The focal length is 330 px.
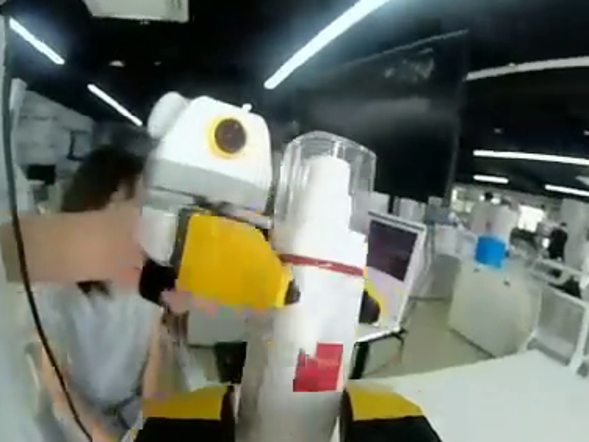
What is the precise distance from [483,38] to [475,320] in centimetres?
258.1

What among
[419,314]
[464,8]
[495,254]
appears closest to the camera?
[464,8]

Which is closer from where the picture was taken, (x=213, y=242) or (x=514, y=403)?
(x=213, y=242)

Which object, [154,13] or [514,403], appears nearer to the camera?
[514,403]

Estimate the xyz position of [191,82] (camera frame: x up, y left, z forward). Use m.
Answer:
(2.101, 1.520, 4.507)

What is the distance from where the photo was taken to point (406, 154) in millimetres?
622

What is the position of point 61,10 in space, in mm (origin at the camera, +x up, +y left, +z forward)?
(2336, 2467, 2357)

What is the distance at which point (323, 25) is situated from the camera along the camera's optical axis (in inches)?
108.73

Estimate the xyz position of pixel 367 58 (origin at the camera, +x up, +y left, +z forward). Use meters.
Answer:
(0.426, -0.190, 0.779)

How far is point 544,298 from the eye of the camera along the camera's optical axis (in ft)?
5.483

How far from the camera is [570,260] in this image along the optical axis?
3.866 metres

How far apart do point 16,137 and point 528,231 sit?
8570 mm

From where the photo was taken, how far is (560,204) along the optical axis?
14.125 ft

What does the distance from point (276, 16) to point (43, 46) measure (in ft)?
10.313

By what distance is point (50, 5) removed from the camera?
2213mm

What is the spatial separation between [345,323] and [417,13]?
312.6cm

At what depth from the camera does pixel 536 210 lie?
443.8 cm

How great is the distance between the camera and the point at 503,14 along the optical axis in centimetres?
190.3

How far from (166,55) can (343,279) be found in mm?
4535

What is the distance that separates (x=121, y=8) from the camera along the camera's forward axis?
2.173 metres

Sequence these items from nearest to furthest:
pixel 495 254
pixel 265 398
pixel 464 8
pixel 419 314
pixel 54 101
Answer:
1. pixel 265 398
2. pixel 464 8
3. pixel 495 254
4. pixel 419 314
5. pixel 54 101

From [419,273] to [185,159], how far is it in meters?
0.650
